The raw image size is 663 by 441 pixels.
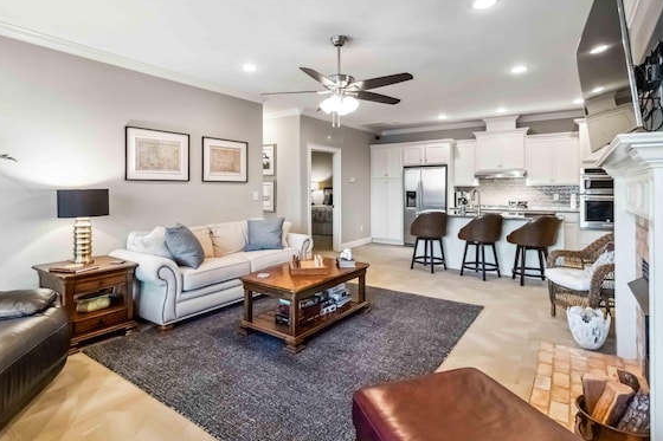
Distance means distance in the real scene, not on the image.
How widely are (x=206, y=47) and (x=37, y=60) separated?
1.41m

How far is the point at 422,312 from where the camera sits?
12.1ft

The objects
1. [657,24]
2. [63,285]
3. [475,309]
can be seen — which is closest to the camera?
[657,24]

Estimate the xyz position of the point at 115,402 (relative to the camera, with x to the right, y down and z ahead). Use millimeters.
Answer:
(-1241, 1046, 2072)

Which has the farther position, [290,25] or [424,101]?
[424,101]

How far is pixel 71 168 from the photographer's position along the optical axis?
3.29 metres

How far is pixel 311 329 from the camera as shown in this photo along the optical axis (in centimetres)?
295

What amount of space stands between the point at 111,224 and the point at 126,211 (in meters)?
0.19

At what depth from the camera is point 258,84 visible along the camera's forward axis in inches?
181

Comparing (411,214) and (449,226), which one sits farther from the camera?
(411,214)

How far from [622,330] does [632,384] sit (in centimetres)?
107

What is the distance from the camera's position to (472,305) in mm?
3941

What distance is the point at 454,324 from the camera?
3.39m

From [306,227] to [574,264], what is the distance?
3.85 meters

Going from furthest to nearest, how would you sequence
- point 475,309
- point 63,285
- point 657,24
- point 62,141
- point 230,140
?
1. point 230,140
2. point 475,309
3. point 62,141
4. point 63,285
5. point 657,24

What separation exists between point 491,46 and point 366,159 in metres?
4.72

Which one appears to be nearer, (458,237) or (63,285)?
(63,285)

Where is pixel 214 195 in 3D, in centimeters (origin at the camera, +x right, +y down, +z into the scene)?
(-149, -32, 467)

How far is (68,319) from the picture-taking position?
2332 mm

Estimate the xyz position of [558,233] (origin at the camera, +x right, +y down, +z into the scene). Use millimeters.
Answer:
(2873, 166, 4848)

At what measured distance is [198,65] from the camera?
3867 mm

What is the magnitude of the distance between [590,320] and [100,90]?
15.0 feet

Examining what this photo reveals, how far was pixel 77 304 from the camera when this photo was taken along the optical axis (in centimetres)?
285
